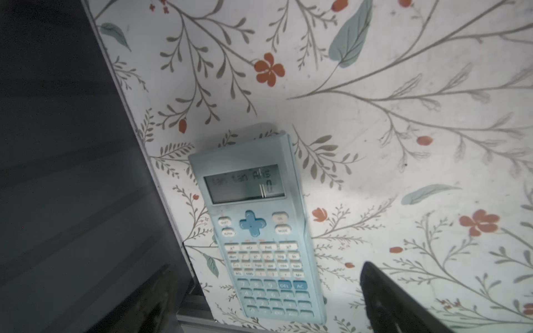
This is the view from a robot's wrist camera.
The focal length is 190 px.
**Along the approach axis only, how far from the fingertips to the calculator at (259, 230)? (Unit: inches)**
1.9

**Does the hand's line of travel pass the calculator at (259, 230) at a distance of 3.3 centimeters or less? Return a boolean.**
True

